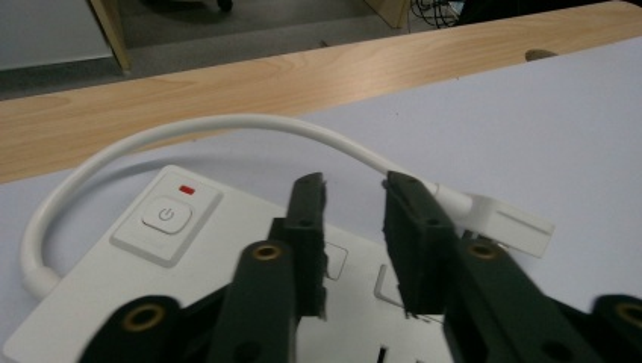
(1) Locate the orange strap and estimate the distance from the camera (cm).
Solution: I can't answer that: there isn't an orange strap in the photo.
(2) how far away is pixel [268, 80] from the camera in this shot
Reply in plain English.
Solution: As far as I can tell, pixel [268, 80] is 26.8cm from the camera.
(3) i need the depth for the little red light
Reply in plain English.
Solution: The estimated depth of the little red light from the camera is 14.2cm.
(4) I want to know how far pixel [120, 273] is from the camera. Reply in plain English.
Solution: Measured from the camera, pixel [120, 273] is 12.0cm away.
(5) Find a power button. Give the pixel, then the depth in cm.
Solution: [164, 217], 13.2cm
